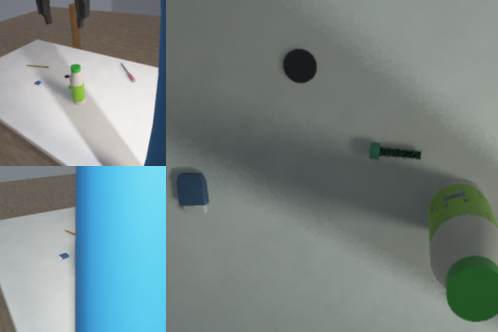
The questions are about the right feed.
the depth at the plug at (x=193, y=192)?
39.7 centimetres
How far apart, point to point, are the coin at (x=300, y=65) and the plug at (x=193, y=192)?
12.4 centimetres
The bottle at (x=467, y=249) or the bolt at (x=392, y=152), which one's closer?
The bottle
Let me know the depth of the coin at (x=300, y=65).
36.6 centimetres
